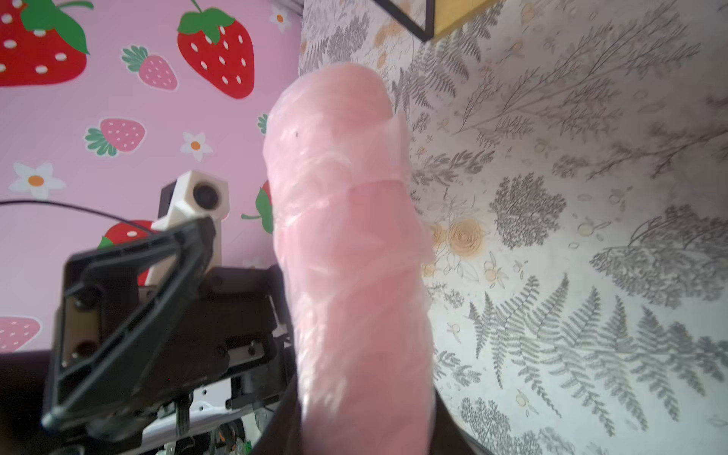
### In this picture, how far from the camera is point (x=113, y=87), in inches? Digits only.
20.0

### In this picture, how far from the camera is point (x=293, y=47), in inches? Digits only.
28.5

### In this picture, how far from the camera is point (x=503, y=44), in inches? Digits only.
10.0

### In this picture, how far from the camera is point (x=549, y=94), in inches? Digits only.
8.6

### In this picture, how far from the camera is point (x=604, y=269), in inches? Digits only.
7.3

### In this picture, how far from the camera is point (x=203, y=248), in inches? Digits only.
4.0

